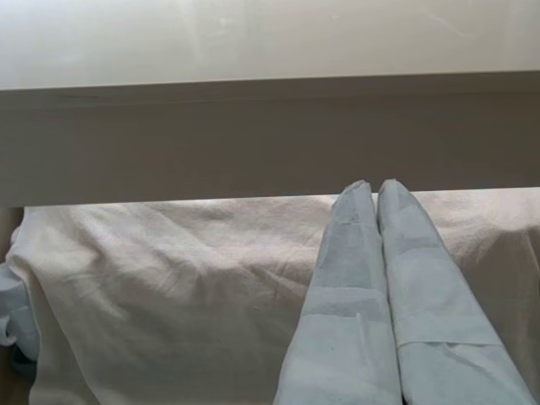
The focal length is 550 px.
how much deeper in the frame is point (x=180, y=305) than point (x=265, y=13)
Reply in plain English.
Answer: Relative to the camera, point (x=180, y=305) is deeper than point (x=265, y=13) by 252 millimetres.
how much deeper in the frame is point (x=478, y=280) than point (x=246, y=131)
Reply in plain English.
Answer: Relative to the camera, point (x=478, y=280) is deeper than point (x=246, y=131) by 233 millimetres.
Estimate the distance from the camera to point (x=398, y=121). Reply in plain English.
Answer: Point (x=398, y=121) lies at roughly 367 millimetres from the camera.
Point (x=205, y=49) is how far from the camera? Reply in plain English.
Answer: The camera's distance to point (x=205, y=49) comes out to 394 millimetres.
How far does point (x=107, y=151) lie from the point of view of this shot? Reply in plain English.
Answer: The estimated depth of point (x=107, y=151) from the camera is 400 millimetres.
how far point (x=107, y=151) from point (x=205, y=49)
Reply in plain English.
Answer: Measured in 3D, the distance from point (x=107, y=151) to point (x=205, y=49) is 99 millimetres.
